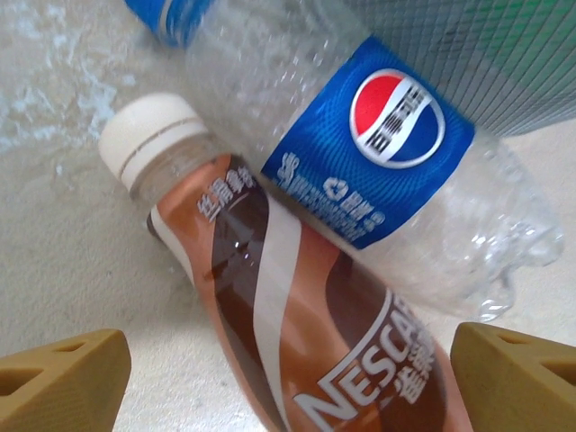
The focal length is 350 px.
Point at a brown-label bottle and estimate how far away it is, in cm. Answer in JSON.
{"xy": [306, 315], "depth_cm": 8.7}
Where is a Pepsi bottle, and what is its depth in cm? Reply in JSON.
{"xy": [378, 153], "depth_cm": 9.2}
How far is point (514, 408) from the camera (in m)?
0.068
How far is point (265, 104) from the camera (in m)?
0.103
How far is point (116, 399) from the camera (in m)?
0.090
